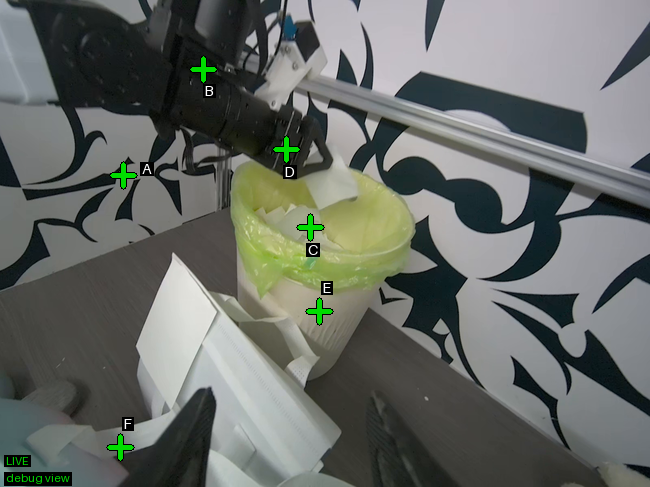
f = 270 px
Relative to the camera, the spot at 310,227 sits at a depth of 511mm.
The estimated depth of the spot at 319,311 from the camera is 351mm.
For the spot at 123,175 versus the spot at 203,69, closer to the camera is the spot at 203,69.
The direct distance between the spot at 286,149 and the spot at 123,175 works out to 545mm.
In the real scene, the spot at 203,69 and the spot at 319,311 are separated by 272mm, point to point.
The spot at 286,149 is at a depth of 291mm.
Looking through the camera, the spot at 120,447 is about 248mm away.
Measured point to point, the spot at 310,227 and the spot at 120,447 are 382mm apart.
